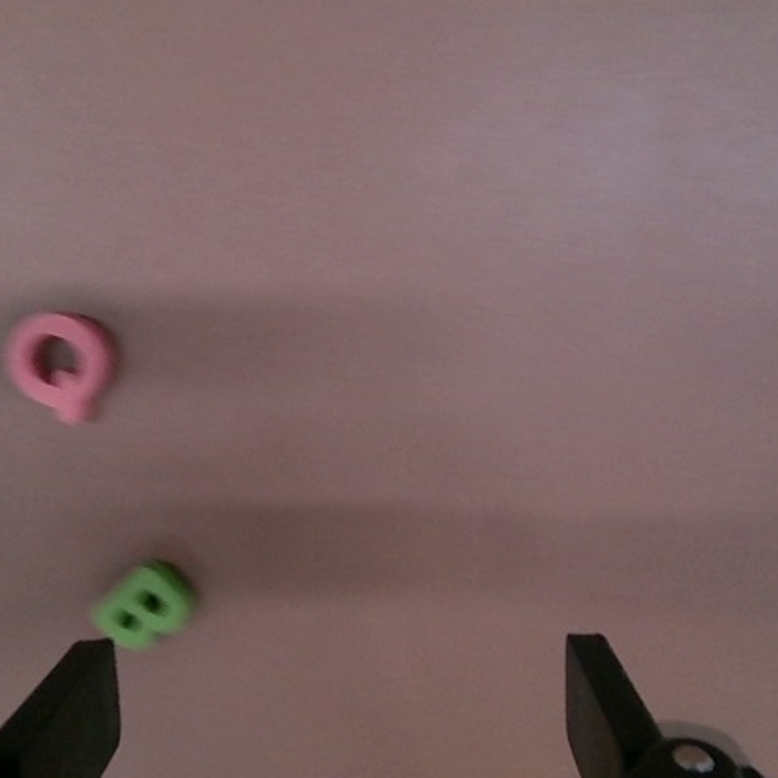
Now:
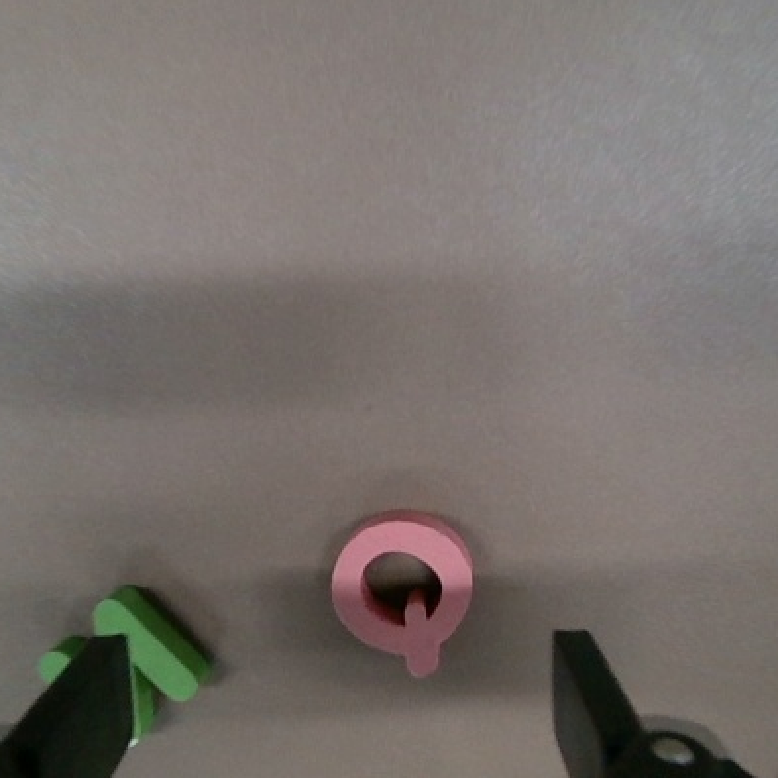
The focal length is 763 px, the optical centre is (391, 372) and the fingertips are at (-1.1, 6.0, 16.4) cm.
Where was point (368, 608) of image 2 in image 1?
[29, 371]
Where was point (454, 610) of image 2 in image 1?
[89, 376]
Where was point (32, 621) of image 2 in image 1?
out of view
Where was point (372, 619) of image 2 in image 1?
[33, 379]
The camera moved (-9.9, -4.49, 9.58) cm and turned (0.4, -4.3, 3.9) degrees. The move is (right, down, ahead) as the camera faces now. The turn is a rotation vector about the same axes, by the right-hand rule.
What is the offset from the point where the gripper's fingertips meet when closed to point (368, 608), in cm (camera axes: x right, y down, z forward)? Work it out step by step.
Same point in image 1: (29, 371)
Lens distortion: small
Without the rotation = (29, 371) rotated by (-0.4, 4.3, -3.9) degrees = (98, 398)
Shift in x = 98 − 368 = -270 px
Pixels from centre = 98 − 391 = -293 px
Depth = (focal length × move right − pixels from centre × move ahead) / shift = (763 × (-9.9) − (-293) × 9.58) / (-270) = (-7553.7 − (-2806.94)) / (-270) = -4746.76 / (-270) = 17.6 cm
Right of the camera = (x − centre x) × depth / focal length = (368 − 391) × 17.6 / 763 = -0.5 cm
Down from the camera = (y − centre y) × depth / focal length = (608 − 372) × 17.6 / 763 = 5.4 cm
Offset = (right, down, depth) − fingertips = (-0.5, 5.4, 17.6) − (-1.1, 6.0, 16.4) = (0.6, -0.6, 1.2) cm
Between the fingers? maybe
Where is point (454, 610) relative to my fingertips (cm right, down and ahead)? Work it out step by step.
Same point in image 1: (89, 376)
Lens distortion: small
Without the rotation = (89, 376) rotated by (-0.4, 4.3, -3.9) degrees = (154, 399)
Shift in x = 154 − 454 = -300 px
Pixels from centre = 154 − 391 = -237 px
Depth = (focal length × move right − pixels from centre × move ahead) / shift = (763 × (-9.9) − (-237) × 9.58) / (-300) = (-7553.7 − (-2270.46)) / (-300) = -5283.24 / (-300) = 17.6 cm
Right of the camera = (x − centre x) × depth / focal length = (454 − 391) × 17.6 / 763 = 1.5 cm
Down from the camera = (y − centre y) × depth / focal length = (610 − 372) × 17.6 / 763 = 5.5 cm
Offset = (right, down, depth) − fingertips = (1.5, 5.5, 17.6) − (-1.1, 6.0, 16.4) = (2.6, -0.5, 1.2) cm
Between the fingers? maybe
